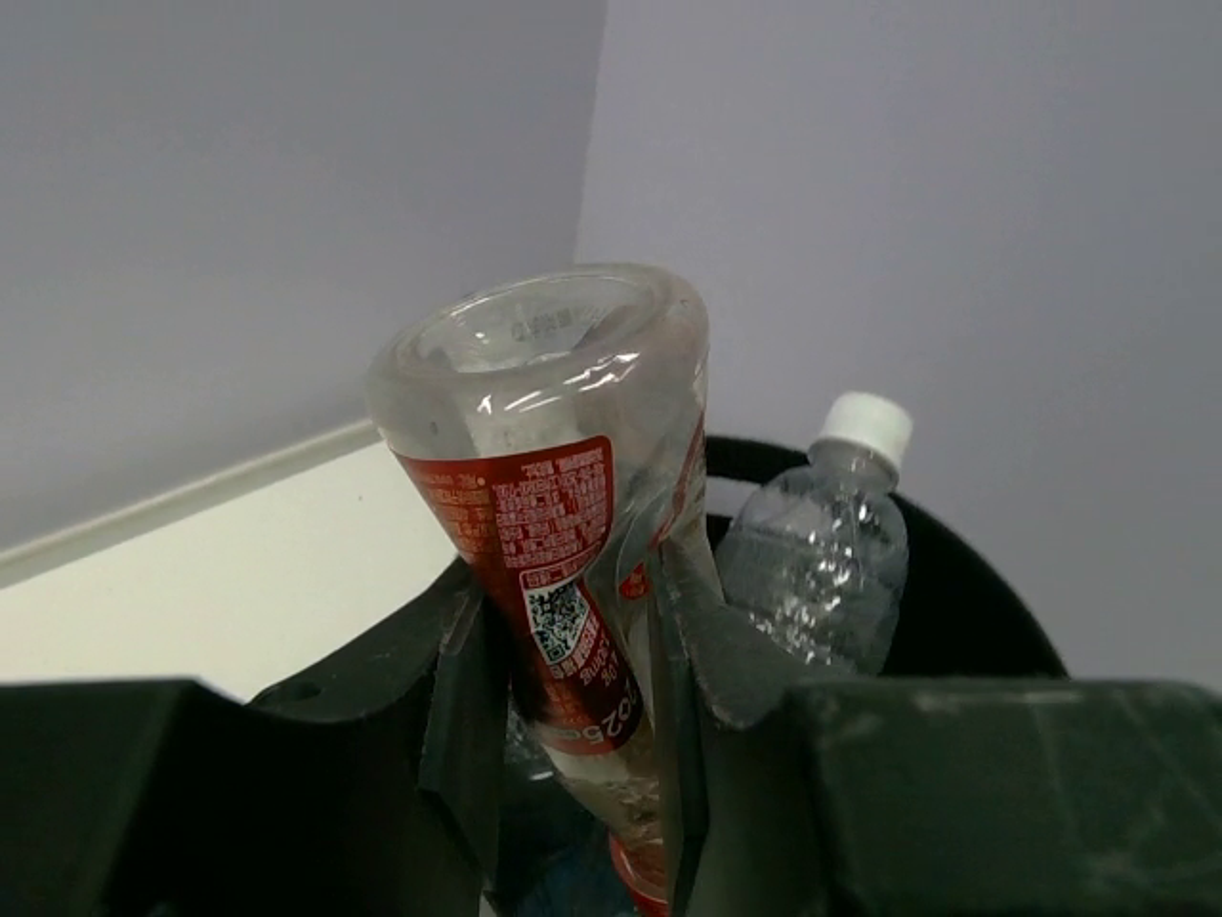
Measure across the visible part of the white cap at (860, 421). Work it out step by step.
Physical size ~ 2.6 cm
Endpoints: (831, 409), (908, 441)
Apparent size = sqrt((908 - 831)**2 + (441 - 409)**2) = 83 px
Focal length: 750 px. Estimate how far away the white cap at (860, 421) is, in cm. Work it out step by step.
Distance from the camera = focal length * physical size / apparent size = 750 * 2.6 / 83 = 23.5 cm
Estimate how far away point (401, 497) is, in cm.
55.8
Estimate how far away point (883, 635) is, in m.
0.22
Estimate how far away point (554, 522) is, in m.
0.11
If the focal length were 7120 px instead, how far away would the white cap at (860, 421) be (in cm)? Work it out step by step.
Distance from the camera = focal length * physical size / apparent size = 7120 * 2.6 / 83 = 223.0 cm
